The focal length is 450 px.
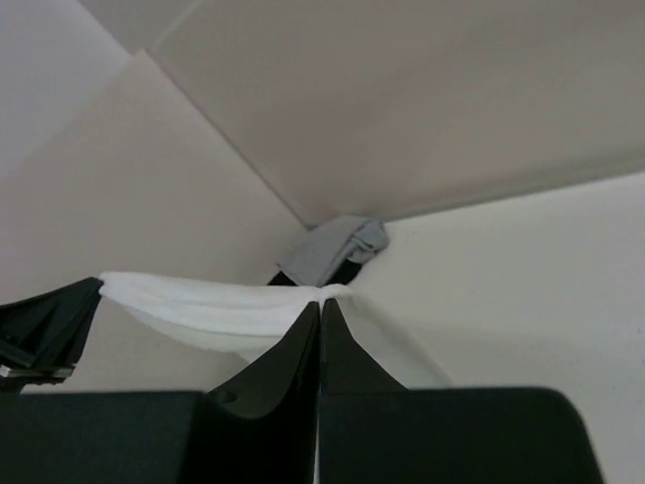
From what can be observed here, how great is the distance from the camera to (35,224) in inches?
29.40

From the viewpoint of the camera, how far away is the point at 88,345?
2.567 feet

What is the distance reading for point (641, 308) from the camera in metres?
0.511

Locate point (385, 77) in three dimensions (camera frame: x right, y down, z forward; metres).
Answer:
(0.101, -0.265, 0.723)

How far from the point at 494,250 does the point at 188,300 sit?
545 mm

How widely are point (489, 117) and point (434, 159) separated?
137 mm

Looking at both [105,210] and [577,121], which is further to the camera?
[105,210]

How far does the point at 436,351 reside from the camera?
25.98 inches

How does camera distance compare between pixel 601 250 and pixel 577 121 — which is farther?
pixel 577 121

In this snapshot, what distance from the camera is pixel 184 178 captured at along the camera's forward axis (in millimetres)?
954

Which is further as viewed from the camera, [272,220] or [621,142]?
[272,220]

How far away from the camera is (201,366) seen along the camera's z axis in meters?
0.932

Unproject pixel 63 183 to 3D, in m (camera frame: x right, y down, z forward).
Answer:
(-0.446, -0.101, 0.785)

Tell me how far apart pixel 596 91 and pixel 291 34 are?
465 mm

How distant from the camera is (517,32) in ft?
1.922

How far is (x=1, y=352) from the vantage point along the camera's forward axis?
367mm

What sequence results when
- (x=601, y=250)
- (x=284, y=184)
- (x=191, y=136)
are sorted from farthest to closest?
(x=284, y=184)
(x=191, y=136)
(x=601, y=250)

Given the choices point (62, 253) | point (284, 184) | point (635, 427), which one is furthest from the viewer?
point (284, 184)

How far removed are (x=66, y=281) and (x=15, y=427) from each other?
846 mm

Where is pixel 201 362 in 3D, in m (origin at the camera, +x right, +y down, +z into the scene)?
(-0.251, 0.250, 0.934)

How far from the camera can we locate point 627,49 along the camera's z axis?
0.547m

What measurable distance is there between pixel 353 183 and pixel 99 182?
490 millimetres

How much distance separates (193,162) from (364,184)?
0.370 metres
